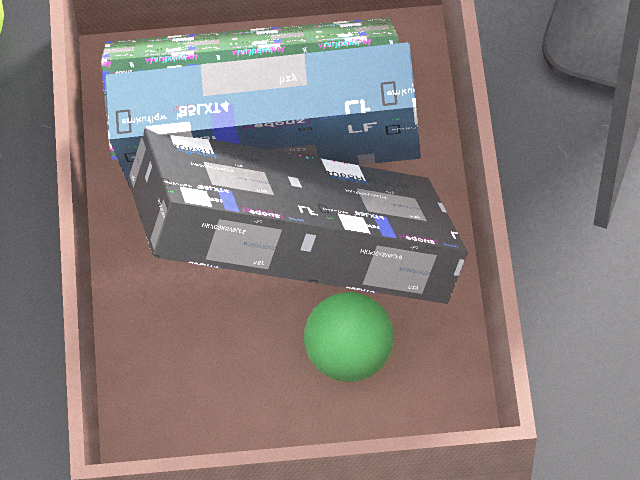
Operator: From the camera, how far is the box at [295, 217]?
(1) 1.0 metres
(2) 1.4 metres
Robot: (2)
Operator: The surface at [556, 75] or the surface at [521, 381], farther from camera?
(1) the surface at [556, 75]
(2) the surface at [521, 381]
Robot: (1)
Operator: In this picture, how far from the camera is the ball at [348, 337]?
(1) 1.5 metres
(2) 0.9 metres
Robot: (1)
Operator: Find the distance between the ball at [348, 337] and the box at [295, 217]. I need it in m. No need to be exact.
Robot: 0.1 metres
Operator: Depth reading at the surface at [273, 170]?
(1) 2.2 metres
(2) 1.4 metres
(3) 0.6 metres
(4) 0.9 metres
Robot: (2)
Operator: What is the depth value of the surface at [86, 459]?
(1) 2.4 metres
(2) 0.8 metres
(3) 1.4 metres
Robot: (3)
